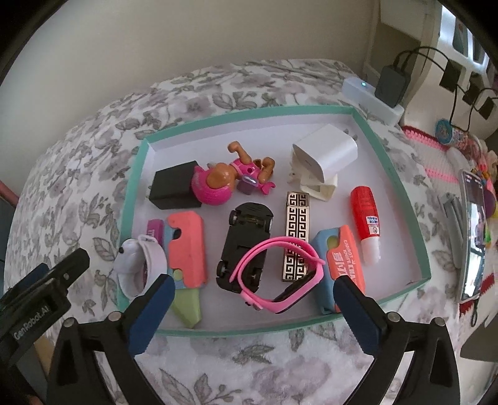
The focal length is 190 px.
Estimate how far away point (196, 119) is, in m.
0.26
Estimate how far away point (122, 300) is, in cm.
13.8
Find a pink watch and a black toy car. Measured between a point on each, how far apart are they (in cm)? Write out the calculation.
Pink watch: pixel (303, 286), depth ≈ 12.2 cm
Black toy car: pixel (249, 221), depth ≈ 15.5 cm
Difference in the image plane ≈ 5.7 cm
Depth difference = 15.5 - 12.2 = 3.3 cm
Total distance = sqrt(difference in the image plane^2 + depth difference^2) = sqrt(5.7^2 + 3.3^2) = 6.6 cm
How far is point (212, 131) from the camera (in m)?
0.23
